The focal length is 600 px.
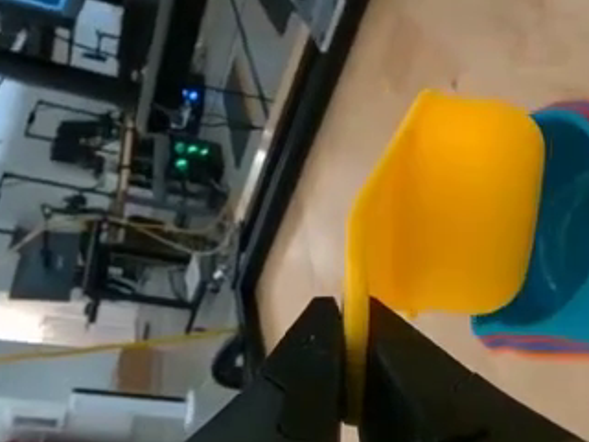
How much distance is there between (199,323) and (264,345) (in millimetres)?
4065

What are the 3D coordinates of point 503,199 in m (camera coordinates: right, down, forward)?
(0.053, -0.005, 0.152)

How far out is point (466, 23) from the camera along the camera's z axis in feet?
1.195

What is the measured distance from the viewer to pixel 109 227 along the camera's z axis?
13.888 ft

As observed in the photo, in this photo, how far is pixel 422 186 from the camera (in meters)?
0.152

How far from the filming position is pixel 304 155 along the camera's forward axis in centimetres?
59.5

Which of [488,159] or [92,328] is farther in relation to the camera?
[92,328]

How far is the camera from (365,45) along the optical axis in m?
0.506

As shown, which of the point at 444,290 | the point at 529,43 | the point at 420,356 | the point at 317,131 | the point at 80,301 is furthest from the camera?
the point at 80,301

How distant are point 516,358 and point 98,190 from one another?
4567 mm

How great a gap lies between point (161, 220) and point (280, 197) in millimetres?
3955

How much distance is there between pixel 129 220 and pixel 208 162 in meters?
0.720

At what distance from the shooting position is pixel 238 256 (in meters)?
0.695

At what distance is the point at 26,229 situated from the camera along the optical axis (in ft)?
14.444

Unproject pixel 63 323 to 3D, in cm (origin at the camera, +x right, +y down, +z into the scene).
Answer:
(-167.7, 74.2, 429.4)

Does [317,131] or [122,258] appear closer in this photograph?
[317,131]

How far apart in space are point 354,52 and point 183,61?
51.4 centimetres

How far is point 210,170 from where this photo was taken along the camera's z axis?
14.766 ft

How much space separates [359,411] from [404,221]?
6.8cm

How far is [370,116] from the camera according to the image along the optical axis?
472 mm

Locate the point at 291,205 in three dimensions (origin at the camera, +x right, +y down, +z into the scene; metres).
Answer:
(-0.003, -0.016, 0.616)

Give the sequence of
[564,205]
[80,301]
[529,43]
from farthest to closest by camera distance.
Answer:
[80,301] > [529,43] > [564,205]

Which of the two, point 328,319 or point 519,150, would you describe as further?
point 519,150
